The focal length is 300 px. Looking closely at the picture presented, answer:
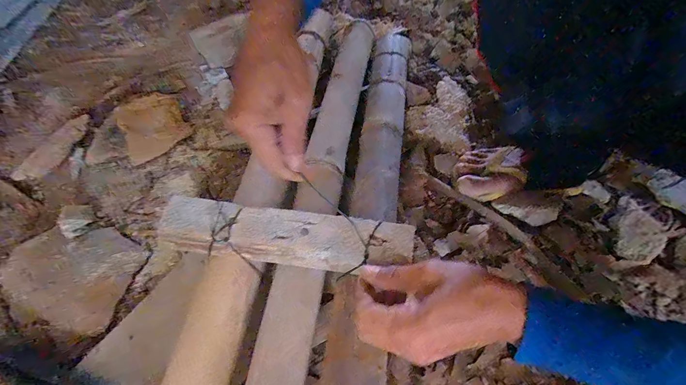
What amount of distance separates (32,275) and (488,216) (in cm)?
68.8

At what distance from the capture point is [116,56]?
2.431 ft

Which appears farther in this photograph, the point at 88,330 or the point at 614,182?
the point at 614,182

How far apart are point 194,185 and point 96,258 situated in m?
0.173

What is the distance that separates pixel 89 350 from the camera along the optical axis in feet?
1.258

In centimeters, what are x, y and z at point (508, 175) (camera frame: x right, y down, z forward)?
(26.6, -2.7, 47.8)

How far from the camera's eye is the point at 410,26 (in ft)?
2.345

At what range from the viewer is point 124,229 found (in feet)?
1.577

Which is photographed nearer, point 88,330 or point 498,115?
point 88,330

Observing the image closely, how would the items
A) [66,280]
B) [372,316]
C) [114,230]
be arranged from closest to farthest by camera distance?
[372,316], [66,280], [114,230]

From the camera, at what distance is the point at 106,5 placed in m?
1.021

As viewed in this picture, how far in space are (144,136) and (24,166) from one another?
0.245m

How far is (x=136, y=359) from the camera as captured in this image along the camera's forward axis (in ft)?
1.232

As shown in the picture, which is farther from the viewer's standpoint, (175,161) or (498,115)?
(498,115)

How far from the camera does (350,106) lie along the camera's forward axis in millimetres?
523

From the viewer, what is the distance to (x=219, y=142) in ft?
1.831

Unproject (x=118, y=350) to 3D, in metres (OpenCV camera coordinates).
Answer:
(-0.288, 0.203, 0.383)

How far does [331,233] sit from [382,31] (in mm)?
556

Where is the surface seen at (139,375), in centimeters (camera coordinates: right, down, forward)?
(-24.9, 22.4, 36.5)

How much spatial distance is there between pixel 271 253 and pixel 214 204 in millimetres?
84

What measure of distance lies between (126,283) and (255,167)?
0.837 ft

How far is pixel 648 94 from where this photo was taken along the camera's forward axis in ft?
1.637

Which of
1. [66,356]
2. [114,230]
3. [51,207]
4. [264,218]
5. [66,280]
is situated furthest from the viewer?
[51,207]
